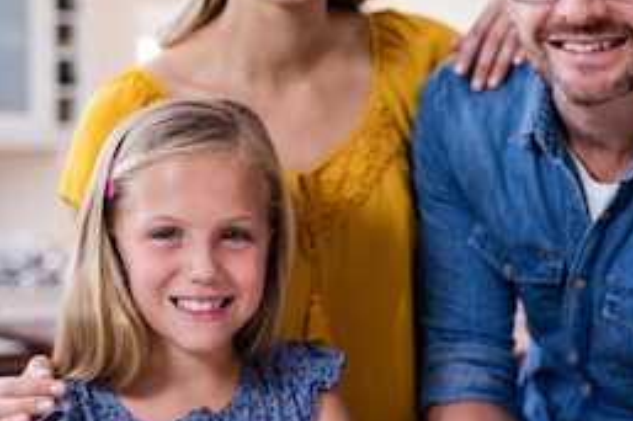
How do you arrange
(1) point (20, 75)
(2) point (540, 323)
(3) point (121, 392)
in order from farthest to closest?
(1) point (20, 75) > (2) point (540, 323) > (3) point (121, 392)

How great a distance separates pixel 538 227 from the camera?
1.74m

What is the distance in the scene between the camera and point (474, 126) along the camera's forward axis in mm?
1803

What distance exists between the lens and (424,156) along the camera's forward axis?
6.12ft

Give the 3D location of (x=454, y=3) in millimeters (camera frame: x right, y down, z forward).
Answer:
(785, -1182, 8199)

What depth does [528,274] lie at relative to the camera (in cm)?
176

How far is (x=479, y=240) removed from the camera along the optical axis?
1790mm

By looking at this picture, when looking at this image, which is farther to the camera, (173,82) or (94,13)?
(94,13)

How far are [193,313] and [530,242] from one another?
47 cm

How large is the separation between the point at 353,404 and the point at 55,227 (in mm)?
5249

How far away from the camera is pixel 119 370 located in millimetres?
1504

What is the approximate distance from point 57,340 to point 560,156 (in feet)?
2.03

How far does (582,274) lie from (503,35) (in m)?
0.35

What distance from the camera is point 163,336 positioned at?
60.4 inches

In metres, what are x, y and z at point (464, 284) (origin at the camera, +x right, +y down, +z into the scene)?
(0.18, 0.09, 1.80)

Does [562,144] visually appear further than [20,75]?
No

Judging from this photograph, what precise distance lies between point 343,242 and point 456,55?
29 cm

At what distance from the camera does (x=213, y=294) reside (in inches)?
59.0

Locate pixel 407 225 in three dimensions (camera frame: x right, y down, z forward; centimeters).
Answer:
(12, 2, 191)

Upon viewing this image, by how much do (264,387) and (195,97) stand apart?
37 cm

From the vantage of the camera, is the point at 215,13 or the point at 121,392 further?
the point at 215,13

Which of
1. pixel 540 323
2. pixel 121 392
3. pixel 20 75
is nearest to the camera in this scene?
pixel 121 392

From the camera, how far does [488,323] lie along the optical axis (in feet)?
5.84
